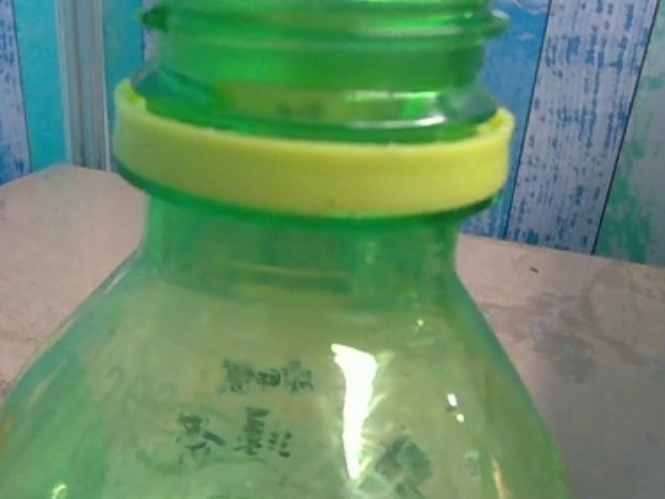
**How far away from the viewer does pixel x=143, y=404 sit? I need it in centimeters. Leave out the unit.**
6.4

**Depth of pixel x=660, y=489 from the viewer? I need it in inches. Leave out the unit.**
13.2

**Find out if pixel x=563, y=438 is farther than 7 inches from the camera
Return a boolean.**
true

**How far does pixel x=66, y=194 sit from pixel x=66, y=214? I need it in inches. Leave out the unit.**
2.3

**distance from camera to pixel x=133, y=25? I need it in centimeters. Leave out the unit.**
74.3

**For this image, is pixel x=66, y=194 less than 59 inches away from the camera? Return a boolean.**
true

